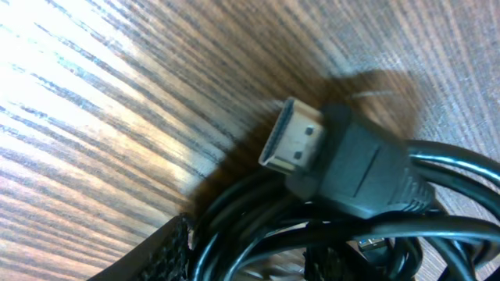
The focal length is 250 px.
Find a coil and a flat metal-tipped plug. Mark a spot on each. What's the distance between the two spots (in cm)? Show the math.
Coil: pixel (328, 226), depth ≈ 7.5 cm
Flat metal-tipped plug: pixel (312, 148), depth ≈ 6.1 cm
Offset in the image plane ≈ 2.5 cm
Depth offset = 7.5 - 6.1 = 1.4 cm
Straight-line distance = √(offset in the image plane² + depth offset²) = √(2.5² + 1.4²) = 2.9 cm
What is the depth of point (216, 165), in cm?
8.3
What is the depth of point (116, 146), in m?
0.07
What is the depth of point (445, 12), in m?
0.06
